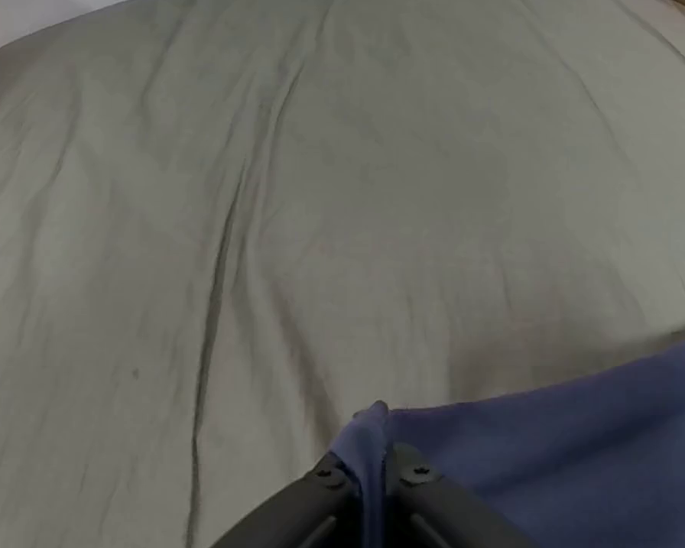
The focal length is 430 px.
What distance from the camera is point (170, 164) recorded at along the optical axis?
0.951 feet

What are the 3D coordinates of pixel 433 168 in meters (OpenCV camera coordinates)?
(0.059, -0.068, 0.271)

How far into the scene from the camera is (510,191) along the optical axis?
0.839 feet

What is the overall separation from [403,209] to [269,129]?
5.02 inches

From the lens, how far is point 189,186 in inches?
10.75

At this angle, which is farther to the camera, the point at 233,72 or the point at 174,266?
the point at 233,72

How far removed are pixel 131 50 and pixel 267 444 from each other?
1.643 ft

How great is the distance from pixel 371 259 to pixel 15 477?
0.217 m

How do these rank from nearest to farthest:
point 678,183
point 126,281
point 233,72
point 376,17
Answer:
point 126,281
point 678,183
point 233,72
point 376,17

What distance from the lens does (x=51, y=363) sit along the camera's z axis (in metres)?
0.197

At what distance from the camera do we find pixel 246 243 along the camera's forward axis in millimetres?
238

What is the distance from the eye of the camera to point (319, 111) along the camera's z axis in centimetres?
31.8

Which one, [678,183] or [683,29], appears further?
[683,29]

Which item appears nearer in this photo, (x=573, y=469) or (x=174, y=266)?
(x=573, y=469)

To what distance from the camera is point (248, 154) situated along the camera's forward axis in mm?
290

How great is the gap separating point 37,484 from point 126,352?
0.081 meters

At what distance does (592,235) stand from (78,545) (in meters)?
0.312

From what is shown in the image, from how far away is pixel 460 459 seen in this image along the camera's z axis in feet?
0.497

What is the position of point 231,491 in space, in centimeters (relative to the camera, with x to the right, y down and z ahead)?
(-4.6, 8.8, 15.9)

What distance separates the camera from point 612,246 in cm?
22.5

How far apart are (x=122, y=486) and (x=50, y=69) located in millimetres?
558

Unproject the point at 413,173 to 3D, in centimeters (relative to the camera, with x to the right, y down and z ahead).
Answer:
(4.5, -6.4, 26.9)

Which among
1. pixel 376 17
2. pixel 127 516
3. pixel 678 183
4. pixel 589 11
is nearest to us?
pixel 127 516
